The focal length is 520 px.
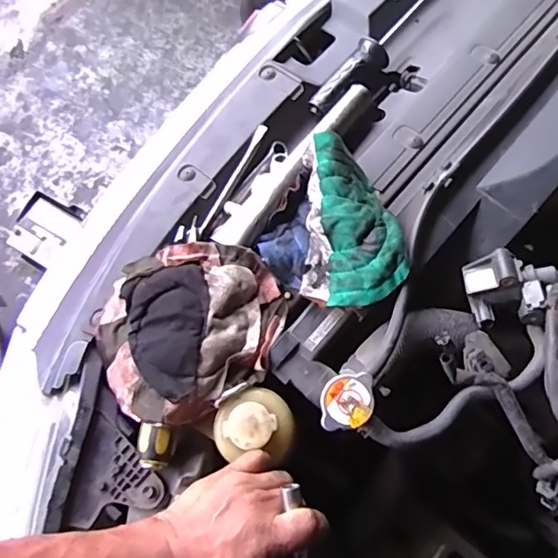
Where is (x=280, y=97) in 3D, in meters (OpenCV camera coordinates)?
(0.002, -0.215, 0.613)

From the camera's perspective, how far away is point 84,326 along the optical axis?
0.533 meters

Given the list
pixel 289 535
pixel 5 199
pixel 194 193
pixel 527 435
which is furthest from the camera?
pixel 5 199

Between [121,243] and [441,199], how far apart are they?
0.339 m

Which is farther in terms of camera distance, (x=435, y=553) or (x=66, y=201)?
(x=66, y=201)

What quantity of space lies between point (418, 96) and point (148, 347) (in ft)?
1.356

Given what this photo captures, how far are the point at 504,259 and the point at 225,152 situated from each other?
12.48 inches

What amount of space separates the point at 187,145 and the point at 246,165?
0.080 meters

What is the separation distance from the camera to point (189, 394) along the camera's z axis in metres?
0.472

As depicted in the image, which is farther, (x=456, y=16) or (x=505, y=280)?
(x=456, y=16)

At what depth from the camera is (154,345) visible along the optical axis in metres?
0.487

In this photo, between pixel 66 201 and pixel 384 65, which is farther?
pixel 66 201

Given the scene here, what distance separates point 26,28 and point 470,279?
237.2cm

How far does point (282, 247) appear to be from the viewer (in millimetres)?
510

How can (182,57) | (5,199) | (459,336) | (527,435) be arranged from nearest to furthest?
(527,435) → (459,336) → (5,199) → (182,57)

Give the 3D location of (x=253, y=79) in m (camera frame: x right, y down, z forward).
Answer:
(-0.032, -0.243, 0.631)

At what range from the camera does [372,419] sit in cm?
45.2

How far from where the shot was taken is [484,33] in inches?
24.49

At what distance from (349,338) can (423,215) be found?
140 mm

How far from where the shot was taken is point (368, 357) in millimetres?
476

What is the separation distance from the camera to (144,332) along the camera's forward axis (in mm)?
497

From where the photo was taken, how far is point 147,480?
0.475 meters

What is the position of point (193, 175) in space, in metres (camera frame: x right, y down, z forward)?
(-0.096, -0.117, 0.590)
